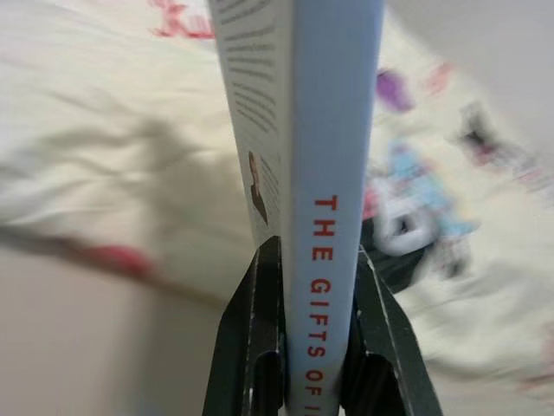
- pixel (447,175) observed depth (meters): 0.418
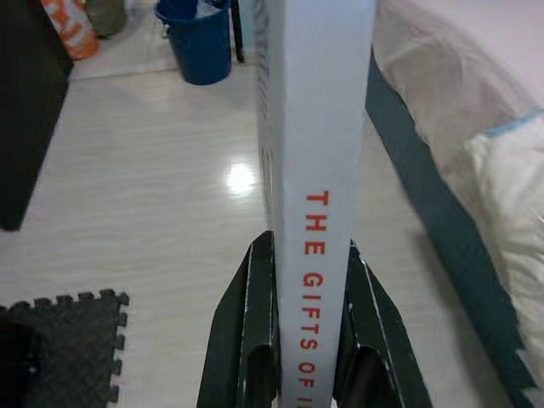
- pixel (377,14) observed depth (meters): 1.089
